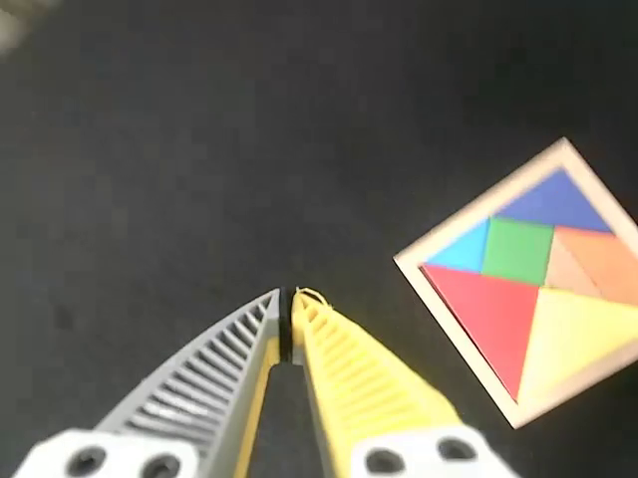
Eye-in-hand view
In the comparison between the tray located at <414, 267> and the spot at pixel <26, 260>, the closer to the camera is the tray located at <414, 267>.
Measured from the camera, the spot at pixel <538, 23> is 10.6 inches away.
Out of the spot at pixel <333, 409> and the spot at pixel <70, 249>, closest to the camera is the spot at pixel <333, 409>.
